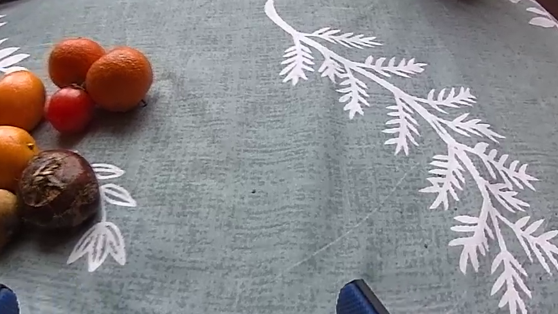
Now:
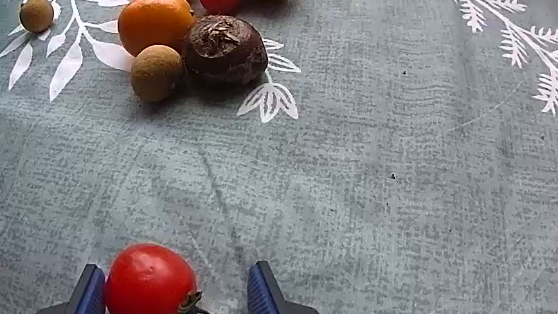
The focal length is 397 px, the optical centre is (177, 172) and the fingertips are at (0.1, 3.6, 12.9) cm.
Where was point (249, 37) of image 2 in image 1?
[76, 177]
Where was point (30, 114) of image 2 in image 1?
out of view
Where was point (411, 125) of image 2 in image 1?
[250, 261]
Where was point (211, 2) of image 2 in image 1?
[59, 124]
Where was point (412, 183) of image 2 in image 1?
out of view
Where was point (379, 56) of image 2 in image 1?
[226, 174]
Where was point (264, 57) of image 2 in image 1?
[93, 196]
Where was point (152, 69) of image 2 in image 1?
out of view
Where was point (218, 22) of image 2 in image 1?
[47, 162]
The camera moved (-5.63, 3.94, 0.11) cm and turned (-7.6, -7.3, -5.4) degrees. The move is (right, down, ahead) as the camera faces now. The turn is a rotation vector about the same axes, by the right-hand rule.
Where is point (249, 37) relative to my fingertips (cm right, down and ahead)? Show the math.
In image 1: (76, 177)
Lens distortion: small
With the camera's turn undone = (76, 177) rotated by (7.6, 7.3, 5.4) degrees = (130, 118)
Shift in x = 130 - 249 = -119 px
Pixels from centre = 130 - 177 = -47 px
Depth = (focal length * move right - pixels from centre * move ahead) / shift = (397 * (-5.63) - (-47) * 0.11) / (-119) = (-2235.11 - (-5.17)) / (-119) = -2229.94 / (-119) = 18.7 cm
Right of the camera ~ 3.6 cm
Down from the camera ~ -6.7 cm
Offset = (right, down, depth) - fingertips = (3.6, -6.7, 18.7) - (0.1, 3.6, 12.9) = (3.5, -10.3, 5.8) cm
Would the fingertips close on that exact spot? no
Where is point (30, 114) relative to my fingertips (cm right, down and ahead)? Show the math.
In image 1: out of view, so can't triangulate
Depth by eye ~ 20.9 cm
Right of the camera ~ -8.2 cm
Down from the camera ~ -3.2 cm
Offset = (right, down, depth) - fingertips = (-8.2, -3.2, 20.9) - (0.1, 3.6, 12.9) = (-8.3, -6.8, 8.0) cm
Would the fingertips close on that exact spot? no
